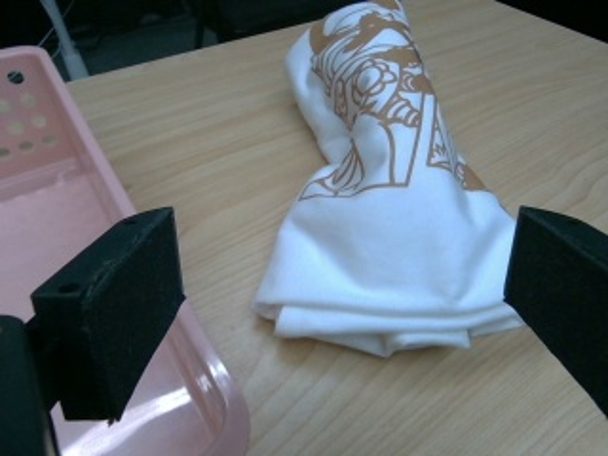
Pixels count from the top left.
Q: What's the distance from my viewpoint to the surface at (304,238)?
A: approx. 23.2 cm
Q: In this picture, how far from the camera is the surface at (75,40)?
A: approx. 190.9 cm
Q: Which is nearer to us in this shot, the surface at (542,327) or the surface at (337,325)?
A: the surface at (542,327)
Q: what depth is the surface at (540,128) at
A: approx. 35.5 cm
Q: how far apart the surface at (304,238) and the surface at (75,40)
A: approx. 216.4 cm
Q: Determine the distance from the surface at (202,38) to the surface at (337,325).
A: approx. 115.3 cm
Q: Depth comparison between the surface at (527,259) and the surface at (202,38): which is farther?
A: the surface at (202,38)
